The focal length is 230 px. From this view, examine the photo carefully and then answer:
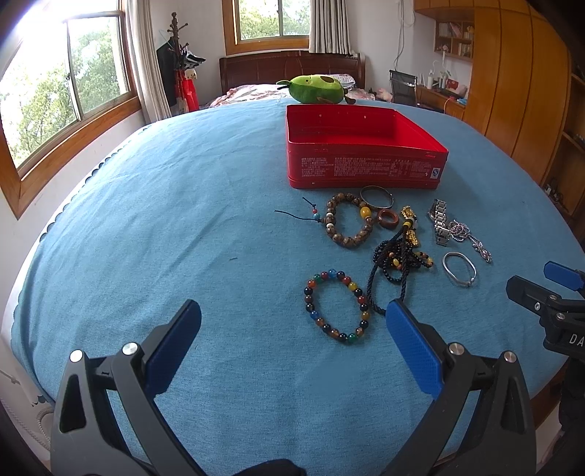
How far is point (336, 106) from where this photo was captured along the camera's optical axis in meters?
0.418

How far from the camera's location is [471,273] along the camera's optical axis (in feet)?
0.674

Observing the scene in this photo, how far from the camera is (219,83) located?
2.205 m

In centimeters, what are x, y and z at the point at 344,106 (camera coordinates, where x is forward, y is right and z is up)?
(41.7, 11.1, 29.2)

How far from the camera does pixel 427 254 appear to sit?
0.228 meters

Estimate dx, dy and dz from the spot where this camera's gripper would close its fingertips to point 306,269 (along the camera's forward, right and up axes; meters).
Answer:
(0.090, 0.013, 0.007)

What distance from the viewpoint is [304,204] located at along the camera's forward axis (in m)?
0.286

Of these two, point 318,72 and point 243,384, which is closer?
point 243,384

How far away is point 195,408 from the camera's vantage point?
0.130 m

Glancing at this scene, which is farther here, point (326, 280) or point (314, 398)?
point (326, 280)

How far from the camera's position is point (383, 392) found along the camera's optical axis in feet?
0.453

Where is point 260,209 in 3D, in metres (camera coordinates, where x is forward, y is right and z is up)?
(0.282, -0.042, 0.040)

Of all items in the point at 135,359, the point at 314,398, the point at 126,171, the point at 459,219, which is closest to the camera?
the point at 135,359

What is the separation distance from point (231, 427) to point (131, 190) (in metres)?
0.420

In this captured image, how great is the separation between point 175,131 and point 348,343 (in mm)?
708

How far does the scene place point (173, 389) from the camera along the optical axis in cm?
13.9

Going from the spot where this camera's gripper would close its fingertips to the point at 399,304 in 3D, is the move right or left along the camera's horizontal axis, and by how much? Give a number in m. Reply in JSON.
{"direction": "right", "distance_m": 0.052}

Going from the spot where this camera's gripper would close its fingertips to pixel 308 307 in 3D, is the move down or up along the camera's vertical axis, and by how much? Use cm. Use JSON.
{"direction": "down", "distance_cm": 2.2}

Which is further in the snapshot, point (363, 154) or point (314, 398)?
point (363, 154)

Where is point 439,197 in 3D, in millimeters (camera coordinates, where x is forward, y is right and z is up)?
(299, 230, 70)

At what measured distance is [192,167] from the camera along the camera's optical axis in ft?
1.227

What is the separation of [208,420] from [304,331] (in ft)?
0.370

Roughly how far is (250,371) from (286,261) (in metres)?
0.114

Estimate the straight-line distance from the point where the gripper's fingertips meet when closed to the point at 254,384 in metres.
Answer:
0.084

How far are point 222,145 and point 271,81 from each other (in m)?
2.536

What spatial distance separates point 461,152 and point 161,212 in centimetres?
67.0

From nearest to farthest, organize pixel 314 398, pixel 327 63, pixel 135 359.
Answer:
pixel 135 359 < pixel 314 398 < pixel 327 63
